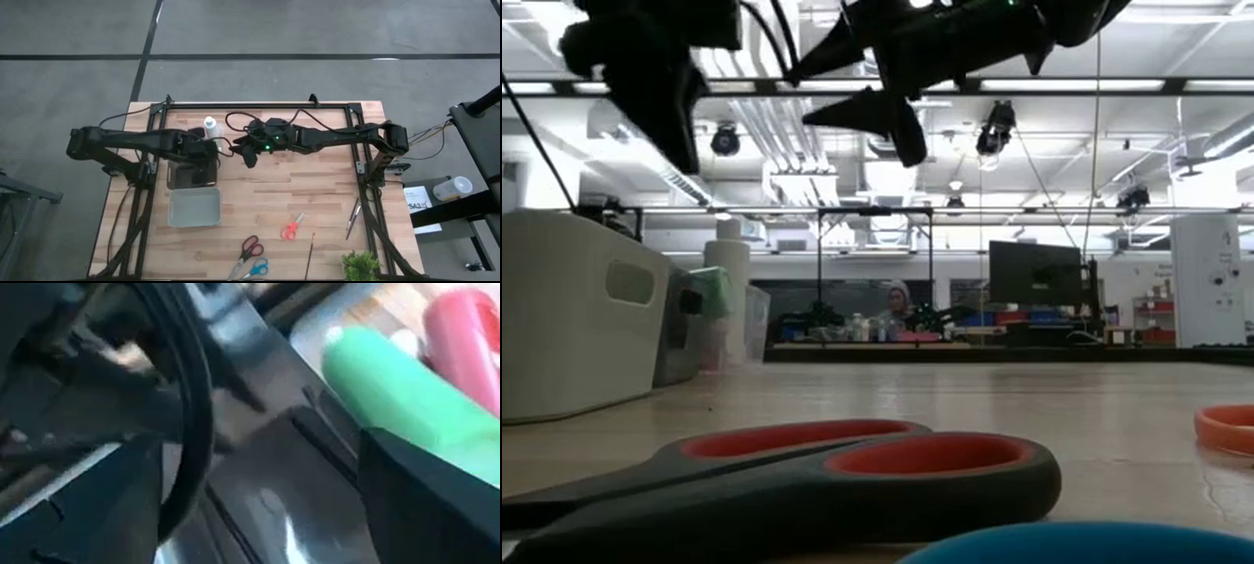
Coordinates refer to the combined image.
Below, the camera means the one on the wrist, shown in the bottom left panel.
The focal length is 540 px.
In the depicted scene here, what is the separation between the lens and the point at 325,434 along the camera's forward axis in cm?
41.2

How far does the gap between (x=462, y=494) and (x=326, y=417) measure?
0.34m

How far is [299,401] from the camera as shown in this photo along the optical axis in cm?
44.5

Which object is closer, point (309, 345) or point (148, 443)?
point (148, 443)

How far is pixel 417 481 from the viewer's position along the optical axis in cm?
8.7

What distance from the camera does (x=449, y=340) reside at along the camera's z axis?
345 millimetres

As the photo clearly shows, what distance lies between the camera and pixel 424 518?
0.09 metres

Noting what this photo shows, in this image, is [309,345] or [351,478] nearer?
[351,478]

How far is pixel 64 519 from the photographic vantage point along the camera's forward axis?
69mm

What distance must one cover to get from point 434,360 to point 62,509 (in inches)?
12.59

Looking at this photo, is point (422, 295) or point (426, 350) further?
point (422, 295)

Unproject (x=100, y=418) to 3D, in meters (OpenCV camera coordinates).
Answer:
(-0.051, -0.002, 0.182)

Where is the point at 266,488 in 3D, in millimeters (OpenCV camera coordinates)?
(12, 47, 413)

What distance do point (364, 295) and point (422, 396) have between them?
235 millimetres

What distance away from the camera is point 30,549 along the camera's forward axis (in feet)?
0.20

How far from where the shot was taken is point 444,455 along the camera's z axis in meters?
0.25
